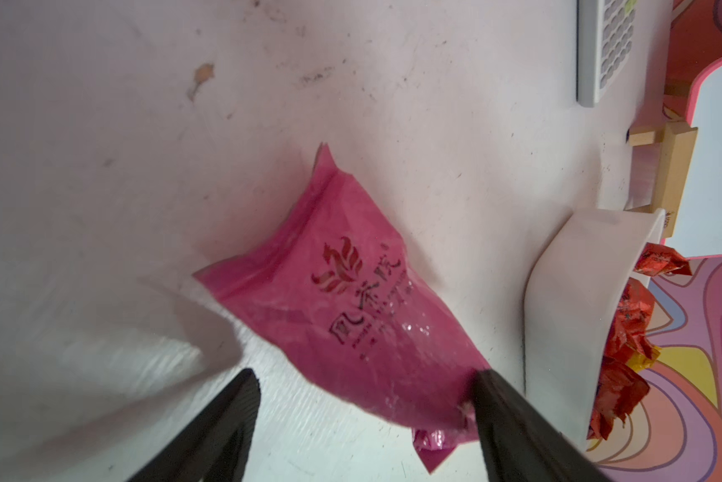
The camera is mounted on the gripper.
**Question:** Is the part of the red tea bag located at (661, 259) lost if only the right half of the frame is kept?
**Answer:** No.

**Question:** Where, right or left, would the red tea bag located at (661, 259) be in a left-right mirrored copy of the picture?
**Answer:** Left.

